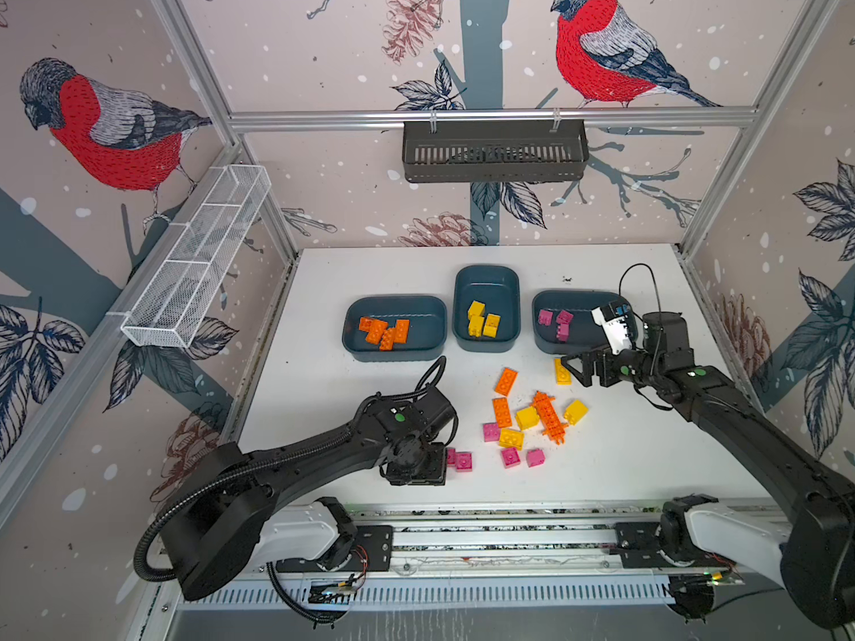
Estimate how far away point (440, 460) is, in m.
0.734
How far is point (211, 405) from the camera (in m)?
0.911
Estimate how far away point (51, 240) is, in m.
0.583
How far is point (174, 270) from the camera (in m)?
0.755
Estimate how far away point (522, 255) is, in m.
1.261
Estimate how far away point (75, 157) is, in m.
0.616
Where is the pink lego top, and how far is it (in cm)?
(564, 317), 106.4 cm
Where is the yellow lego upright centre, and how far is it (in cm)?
(492, 321), 105.8 cm
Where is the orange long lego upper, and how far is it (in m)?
(507, 377), 0.968 m
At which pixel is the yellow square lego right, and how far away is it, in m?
(574, 412), 0.899 m
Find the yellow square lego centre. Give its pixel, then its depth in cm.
(526, 419), 89.3 cm
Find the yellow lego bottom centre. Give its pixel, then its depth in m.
(508, 439), 0.871 m
